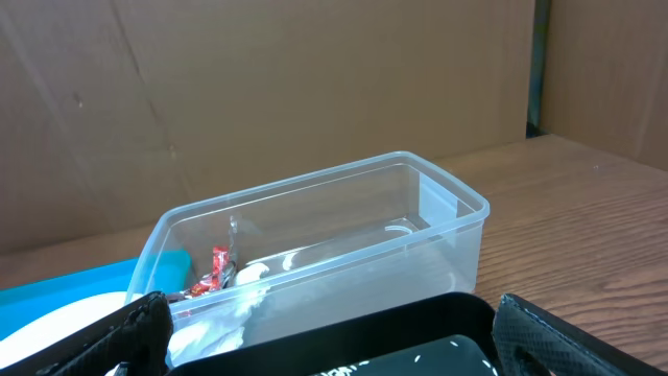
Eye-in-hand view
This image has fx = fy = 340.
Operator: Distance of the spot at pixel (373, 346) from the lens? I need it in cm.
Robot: 28.3
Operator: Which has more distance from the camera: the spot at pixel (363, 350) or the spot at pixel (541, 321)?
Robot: spot at pixel (363, 350)
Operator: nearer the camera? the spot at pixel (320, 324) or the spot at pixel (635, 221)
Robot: spot at pixel (320, 324)
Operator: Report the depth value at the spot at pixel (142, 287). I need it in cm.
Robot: 28.6
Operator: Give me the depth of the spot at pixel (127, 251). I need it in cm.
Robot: 53.6
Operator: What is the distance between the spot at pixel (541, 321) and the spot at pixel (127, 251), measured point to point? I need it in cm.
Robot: 59.6
